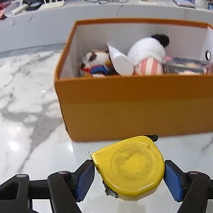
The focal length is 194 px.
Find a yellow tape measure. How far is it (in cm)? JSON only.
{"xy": [133, 167], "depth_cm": 13.7}
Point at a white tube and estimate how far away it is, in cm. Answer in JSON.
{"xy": [119, 60], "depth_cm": 30.7}
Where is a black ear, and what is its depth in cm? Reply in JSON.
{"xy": [161, 40], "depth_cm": 35.7}
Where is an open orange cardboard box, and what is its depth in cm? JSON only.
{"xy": [154, 105], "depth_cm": 24.5}
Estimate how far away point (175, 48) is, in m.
0.412
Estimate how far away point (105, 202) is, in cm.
22.7
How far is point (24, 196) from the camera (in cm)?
7.2
